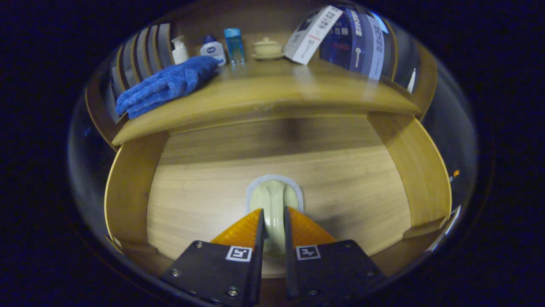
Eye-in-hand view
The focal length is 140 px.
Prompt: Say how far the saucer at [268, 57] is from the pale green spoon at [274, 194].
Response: 13.1 in

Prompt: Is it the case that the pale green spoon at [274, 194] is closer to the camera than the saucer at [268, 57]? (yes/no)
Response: Yes

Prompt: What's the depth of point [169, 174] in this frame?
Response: 8.2 in

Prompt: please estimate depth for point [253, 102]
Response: 4.9 in

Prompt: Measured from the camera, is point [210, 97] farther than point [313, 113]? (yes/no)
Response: No

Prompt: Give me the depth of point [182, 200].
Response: 7.0 in

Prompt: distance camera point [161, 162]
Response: 8.8 in

